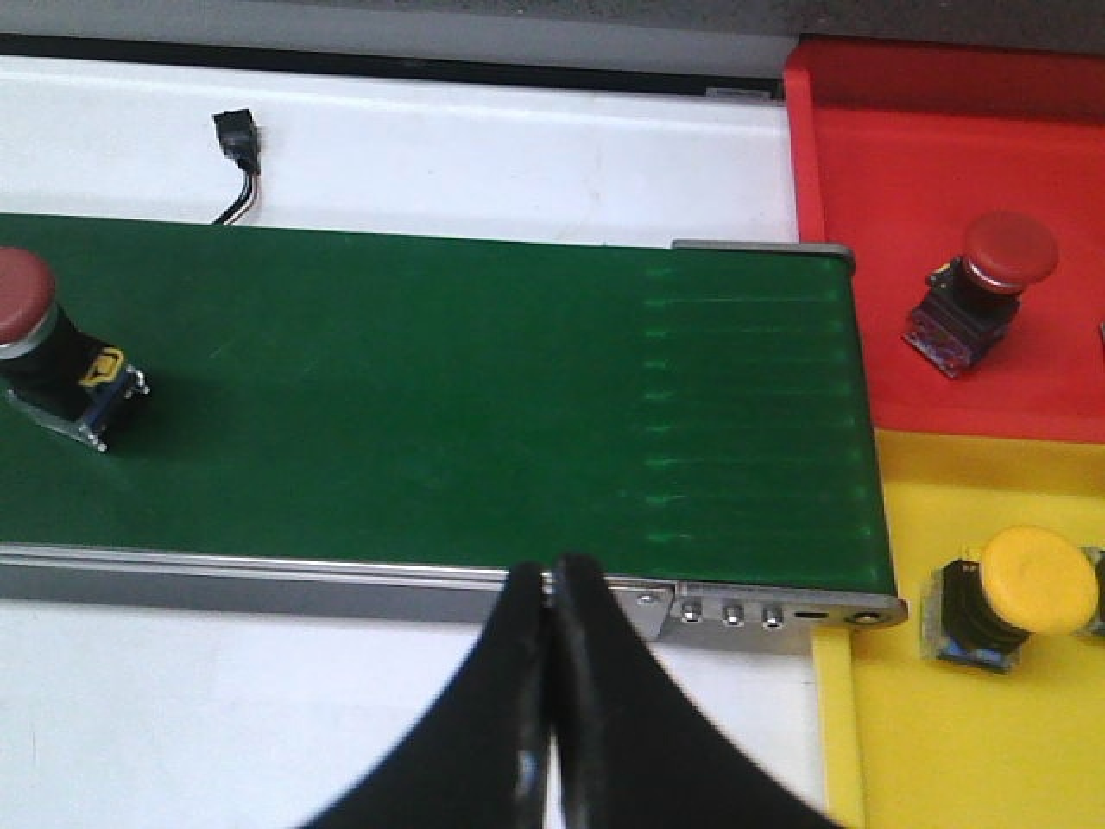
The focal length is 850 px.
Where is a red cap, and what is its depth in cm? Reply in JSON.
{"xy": [1010, 249], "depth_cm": 35.4}
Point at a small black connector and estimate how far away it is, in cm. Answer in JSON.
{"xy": [235, 128], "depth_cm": 47.9}
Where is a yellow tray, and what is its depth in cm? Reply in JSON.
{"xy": [934, 743], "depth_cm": 33.0}
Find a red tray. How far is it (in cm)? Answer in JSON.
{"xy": [915, 139], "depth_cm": 49.0}
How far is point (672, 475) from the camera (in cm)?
31.6
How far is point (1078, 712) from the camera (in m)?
0.335
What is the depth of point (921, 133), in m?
0.492
